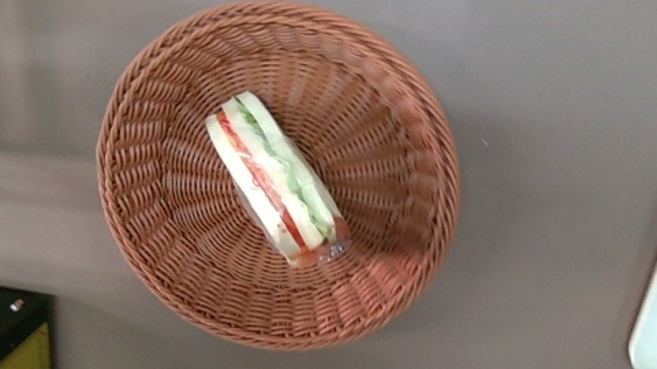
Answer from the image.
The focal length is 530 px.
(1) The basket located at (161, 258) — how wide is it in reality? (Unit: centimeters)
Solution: 29.1 centimeters.
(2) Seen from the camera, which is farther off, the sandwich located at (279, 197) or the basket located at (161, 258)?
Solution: The basket.
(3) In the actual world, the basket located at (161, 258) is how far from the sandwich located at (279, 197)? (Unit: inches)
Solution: 6.4 inches.
